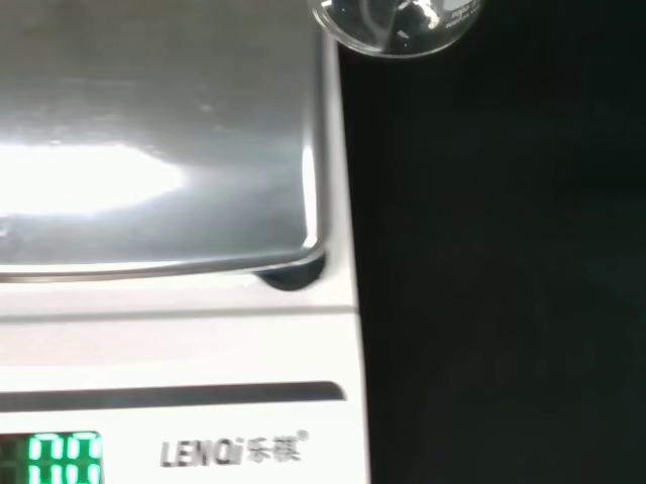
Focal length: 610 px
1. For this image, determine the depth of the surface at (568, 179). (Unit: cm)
29.1
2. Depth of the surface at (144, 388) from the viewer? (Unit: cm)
19.6
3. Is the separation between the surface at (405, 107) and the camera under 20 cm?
No
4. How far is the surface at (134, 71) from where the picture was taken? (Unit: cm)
22.6
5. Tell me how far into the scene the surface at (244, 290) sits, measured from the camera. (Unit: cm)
20.9
